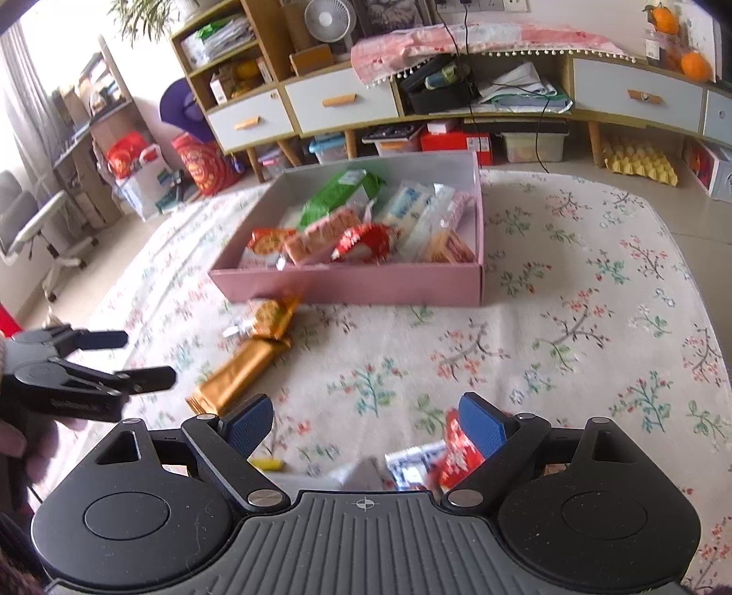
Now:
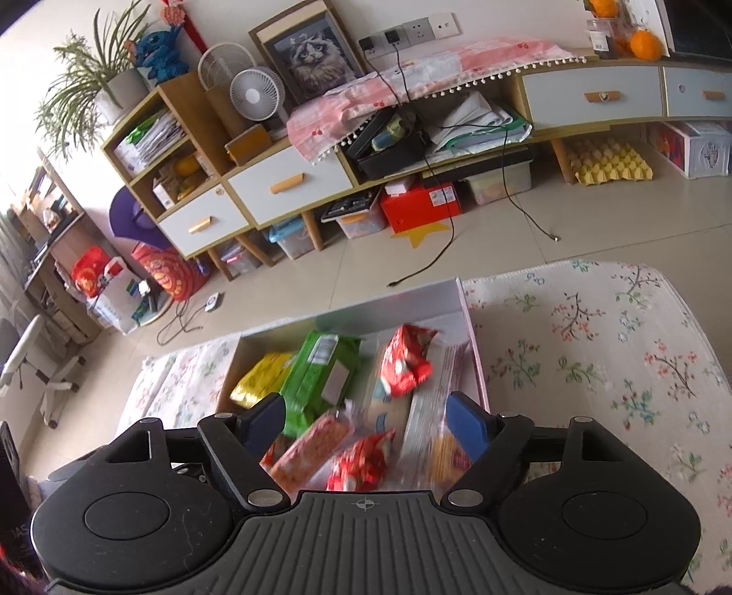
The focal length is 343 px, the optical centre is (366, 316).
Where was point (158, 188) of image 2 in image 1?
[215, 83]
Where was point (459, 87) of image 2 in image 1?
[514, 52]
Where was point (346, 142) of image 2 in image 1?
[401, 75]
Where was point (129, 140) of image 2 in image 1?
[199, 35]
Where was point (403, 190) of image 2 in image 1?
[443, 130]
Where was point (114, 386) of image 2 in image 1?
[123, 264]
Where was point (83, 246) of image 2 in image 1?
[124, 131]
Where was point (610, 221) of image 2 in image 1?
hidden
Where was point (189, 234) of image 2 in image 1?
[234, 130]
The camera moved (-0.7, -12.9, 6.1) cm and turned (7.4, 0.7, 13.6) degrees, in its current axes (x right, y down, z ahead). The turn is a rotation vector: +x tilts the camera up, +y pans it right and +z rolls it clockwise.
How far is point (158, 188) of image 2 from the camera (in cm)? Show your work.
Same point in image 1: (215, 83)
Lens distortion: too large to triangulate
Depth ≈ 103.5 cm
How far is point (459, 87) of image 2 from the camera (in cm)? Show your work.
Same point in image 1: (514, 52)
Lens distortion: too large to triangulate
Depth ≈ 71.3 cm
